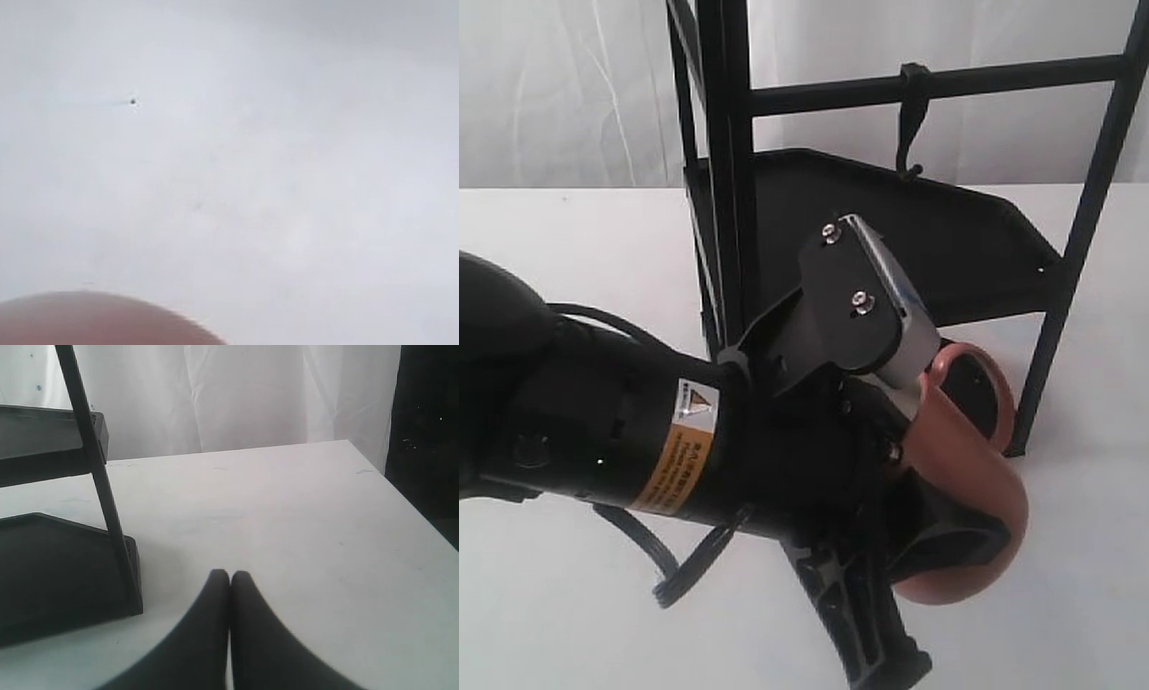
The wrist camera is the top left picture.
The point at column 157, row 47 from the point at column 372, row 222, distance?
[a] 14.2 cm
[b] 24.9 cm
a
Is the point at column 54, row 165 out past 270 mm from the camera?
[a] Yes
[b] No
a
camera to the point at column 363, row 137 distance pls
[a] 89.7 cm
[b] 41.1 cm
b
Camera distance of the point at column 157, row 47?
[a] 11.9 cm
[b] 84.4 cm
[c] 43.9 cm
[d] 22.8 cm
c
